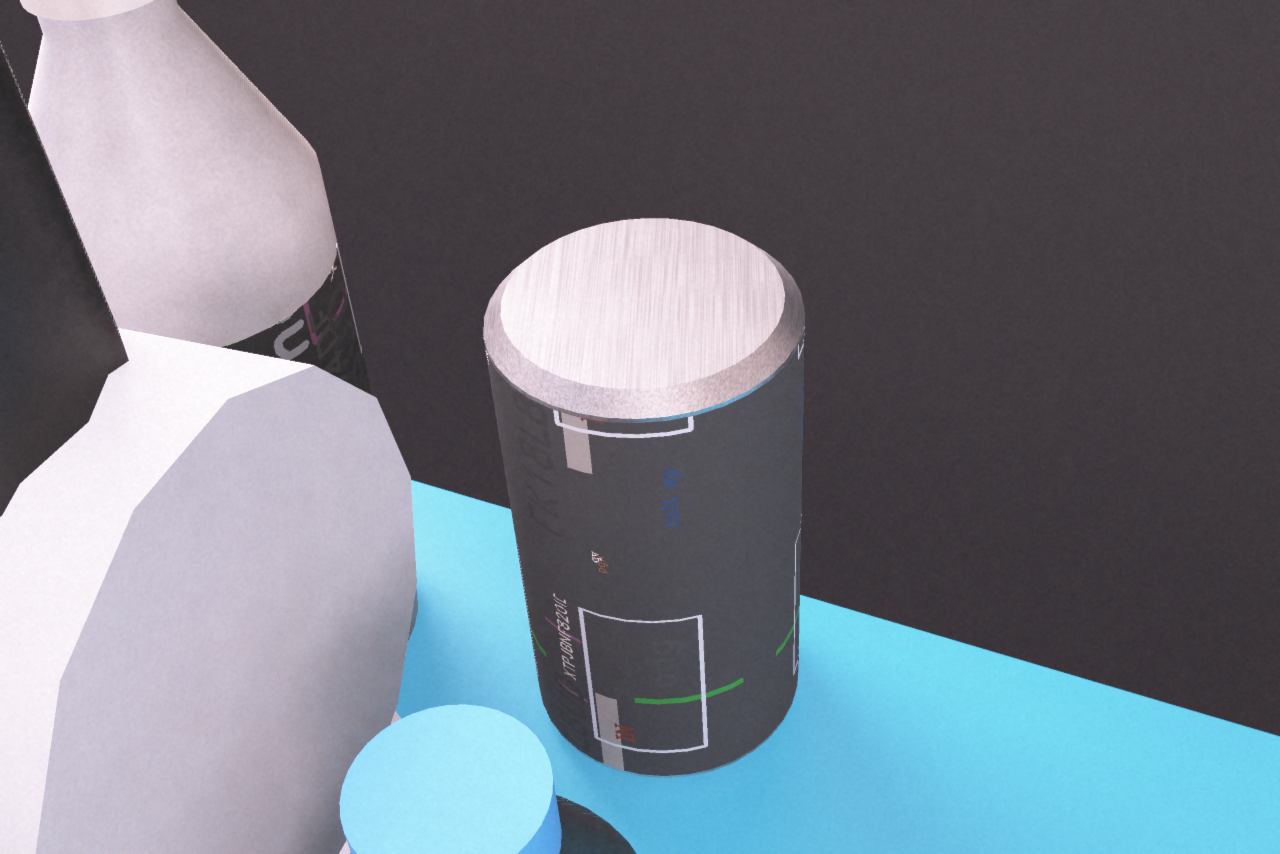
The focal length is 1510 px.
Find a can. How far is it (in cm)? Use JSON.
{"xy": [655, 487], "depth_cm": 29.8}
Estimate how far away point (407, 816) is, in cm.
20.9
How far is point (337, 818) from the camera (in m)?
0.276
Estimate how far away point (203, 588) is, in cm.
21.9
